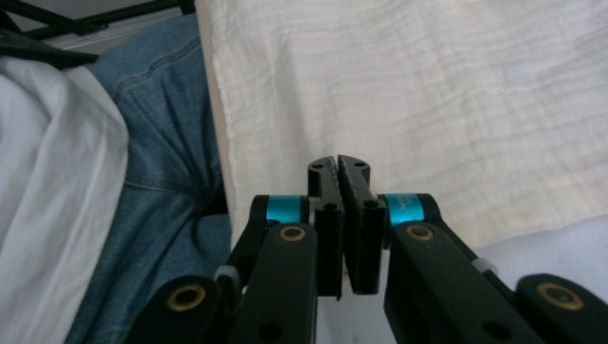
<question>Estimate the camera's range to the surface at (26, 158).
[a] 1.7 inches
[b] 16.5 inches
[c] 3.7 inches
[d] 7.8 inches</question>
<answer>d</answer>
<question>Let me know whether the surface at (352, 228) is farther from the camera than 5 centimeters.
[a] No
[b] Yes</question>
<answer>b</answer>
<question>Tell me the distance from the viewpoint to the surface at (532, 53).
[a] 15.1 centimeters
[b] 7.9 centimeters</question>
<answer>a</answer>
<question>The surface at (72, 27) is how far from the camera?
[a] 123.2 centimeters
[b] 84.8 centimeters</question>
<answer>a</answer>
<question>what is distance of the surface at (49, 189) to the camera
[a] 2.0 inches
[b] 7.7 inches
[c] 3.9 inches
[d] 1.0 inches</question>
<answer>b</answer>
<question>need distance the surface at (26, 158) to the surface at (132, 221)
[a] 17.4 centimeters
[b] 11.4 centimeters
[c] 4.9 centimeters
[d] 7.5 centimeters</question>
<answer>d</answer>
